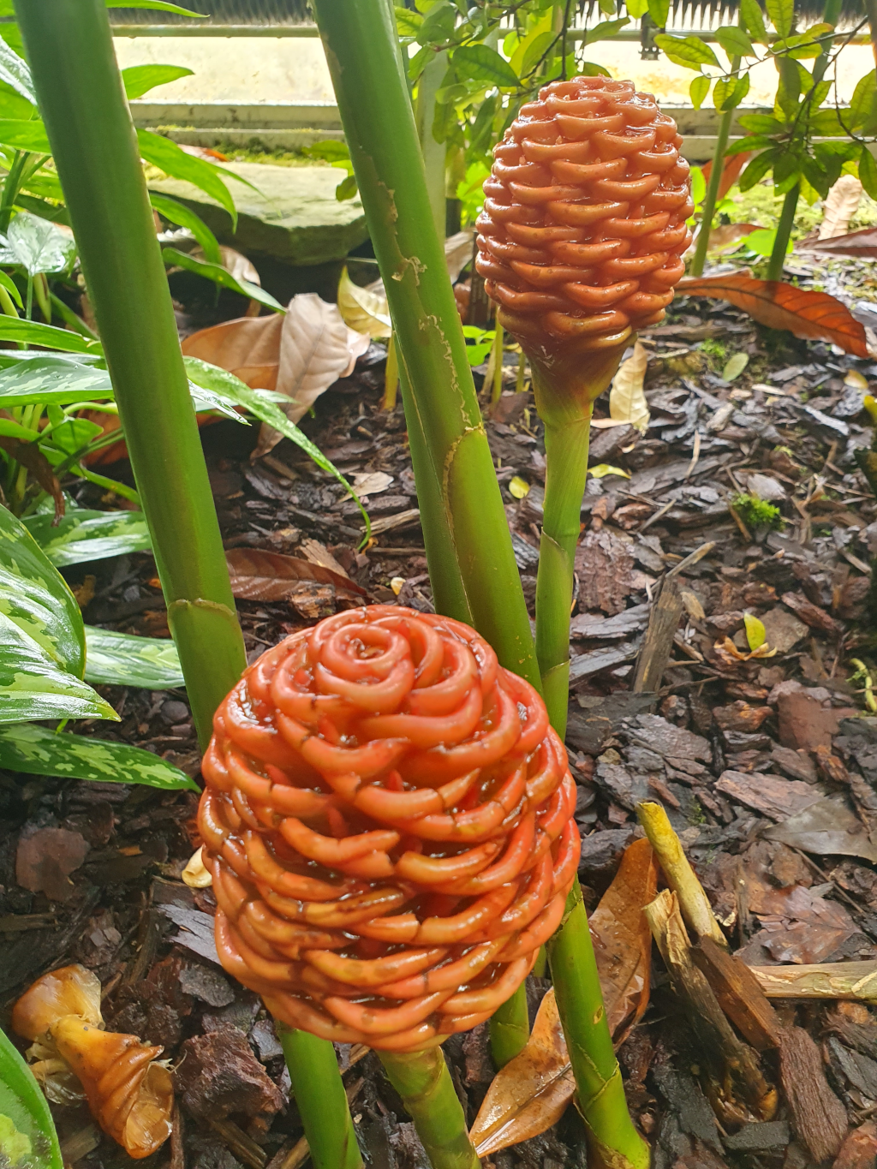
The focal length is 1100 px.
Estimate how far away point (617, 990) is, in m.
0.333
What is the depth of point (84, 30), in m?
0.177
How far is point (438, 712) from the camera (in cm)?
18.9
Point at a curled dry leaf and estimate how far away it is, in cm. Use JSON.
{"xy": [545, 1046], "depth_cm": 31.3}
